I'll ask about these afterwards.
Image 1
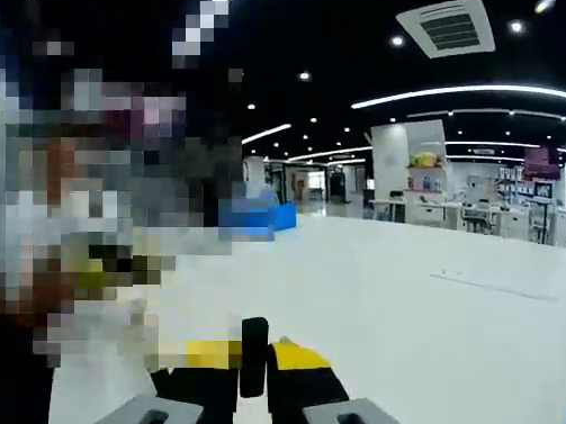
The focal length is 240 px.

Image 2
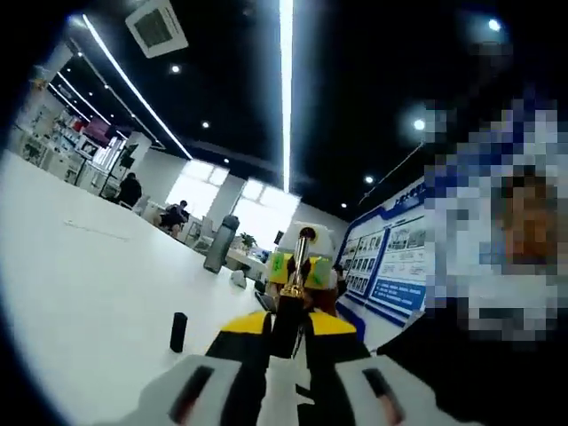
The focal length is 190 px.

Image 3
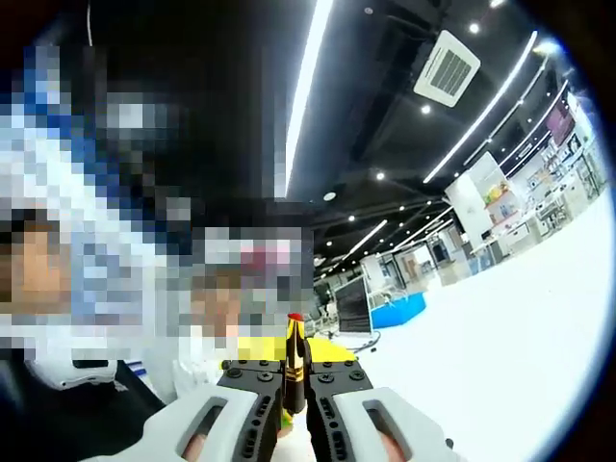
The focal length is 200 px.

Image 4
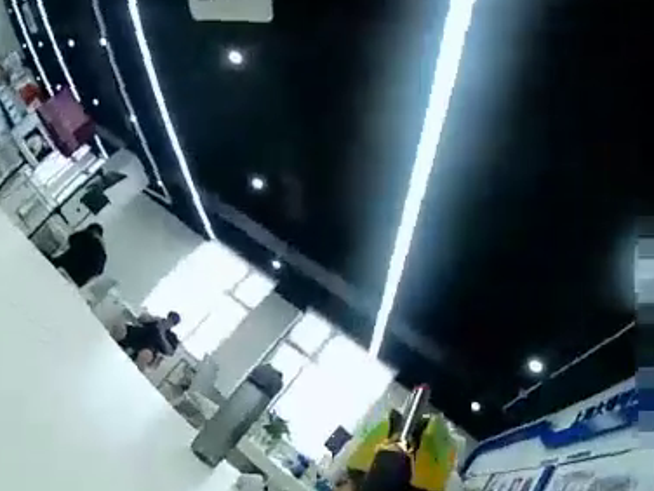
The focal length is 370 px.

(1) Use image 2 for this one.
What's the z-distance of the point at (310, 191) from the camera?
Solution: 448.2 cm.
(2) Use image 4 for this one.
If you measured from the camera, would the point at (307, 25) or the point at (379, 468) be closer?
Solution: It's the point at (379, 468).
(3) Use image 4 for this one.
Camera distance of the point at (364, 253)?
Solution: Roughly 371.7 cm from the viewpoint.
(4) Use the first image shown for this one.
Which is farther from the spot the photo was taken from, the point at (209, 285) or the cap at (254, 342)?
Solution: The point at (209, 285) is the farther one.
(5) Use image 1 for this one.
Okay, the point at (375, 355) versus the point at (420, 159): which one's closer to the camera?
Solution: The point at (375, 355), it seems.
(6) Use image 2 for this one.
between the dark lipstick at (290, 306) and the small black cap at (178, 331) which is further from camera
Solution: The small black cap is the more distant one.
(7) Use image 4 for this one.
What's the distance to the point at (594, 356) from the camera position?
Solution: About 223.4 cm.
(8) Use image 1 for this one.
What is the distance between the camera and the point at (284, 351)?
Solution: It's 9.1 cm away.
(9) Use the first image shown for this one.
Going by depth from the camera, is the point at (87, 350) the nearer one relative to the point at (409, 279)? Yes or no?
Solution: Yes
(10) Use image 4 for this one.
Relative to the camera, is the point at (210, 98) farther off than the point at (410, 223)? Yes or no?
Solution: Yes
